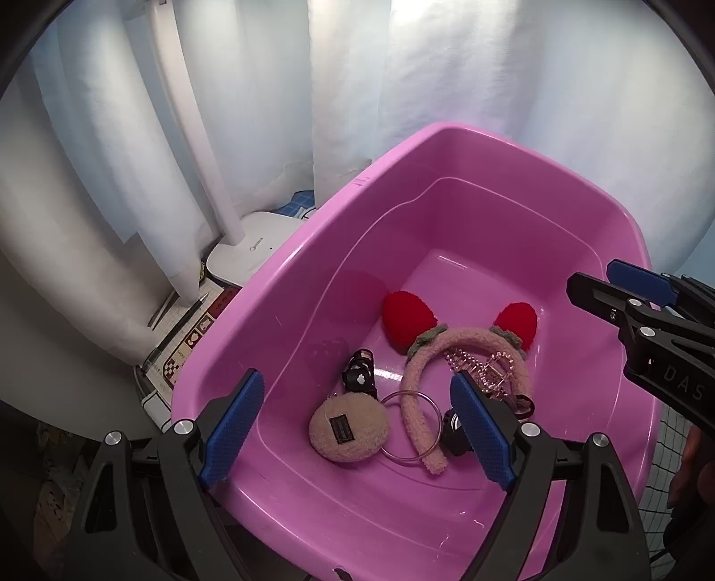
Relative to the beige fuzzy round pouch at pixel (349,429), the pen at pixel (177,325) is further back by eleven centimetres.
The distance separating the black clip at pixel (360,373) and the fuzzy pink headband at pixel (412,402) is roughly six centimetres.
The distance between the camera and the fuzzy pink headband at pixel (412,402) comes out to twenty-five centimetres.
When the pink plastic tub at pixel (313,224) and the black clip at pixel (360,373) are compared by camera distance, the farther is the black clip.
